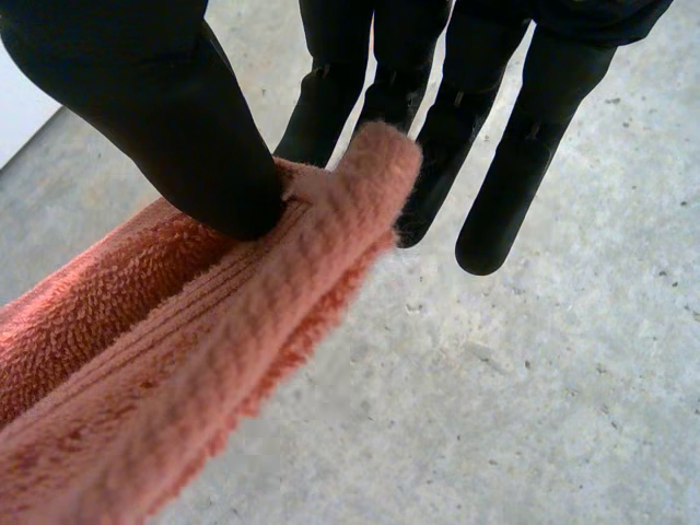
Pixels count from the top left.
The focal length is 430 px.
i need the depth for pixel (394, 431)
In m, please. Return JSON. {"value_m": 0.641}
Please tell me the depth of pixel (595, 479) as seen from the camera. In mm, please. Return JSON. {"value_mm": 608}
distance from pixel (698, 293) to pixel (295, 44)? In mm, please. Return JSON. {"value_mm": 811}
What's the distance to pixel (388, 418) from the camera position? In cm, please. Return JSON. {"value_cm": 64.6}
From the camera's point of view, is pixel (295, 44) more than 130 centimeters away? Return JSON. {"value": false}
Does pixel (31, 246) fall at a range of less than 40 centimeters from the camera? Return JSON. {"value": false}
